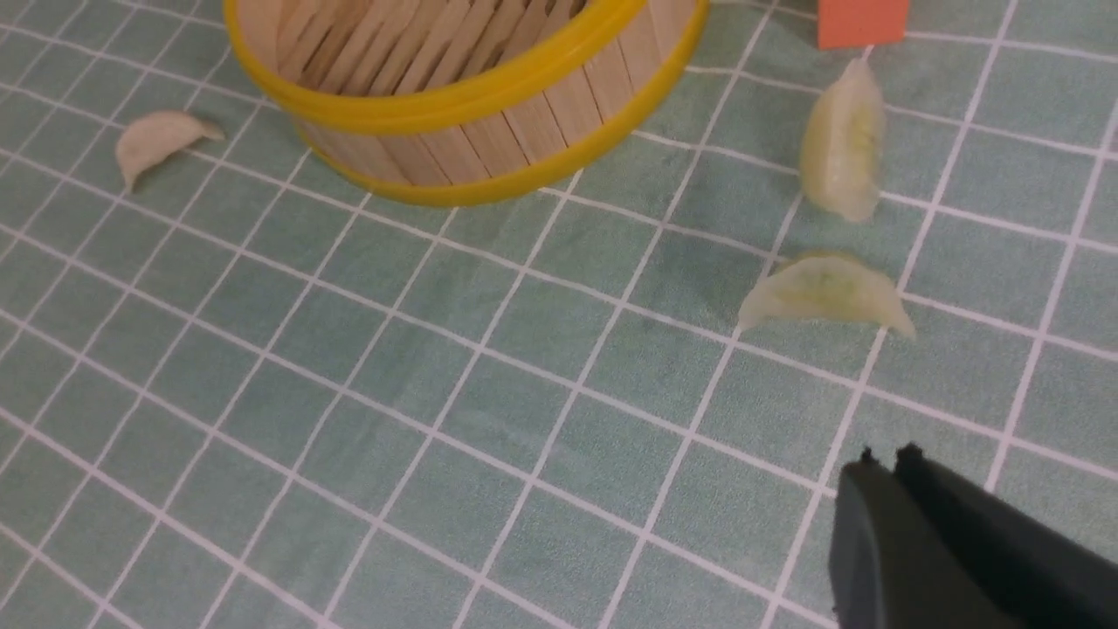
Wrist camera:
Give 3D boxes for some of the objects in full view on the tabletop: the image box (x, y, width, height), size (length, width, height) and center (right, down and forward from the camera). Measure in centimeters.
- pale green fruit wedge: [739, 252, 176, 86]; [6.0, 1.8, 2.9]; [9.6, -0.6, 28.6] cm
- pale green fruit wedge: [799, 59, 87, 163]; [5.4, 2.9, 3.1]; [11.0, -6.4, 30.9] cm

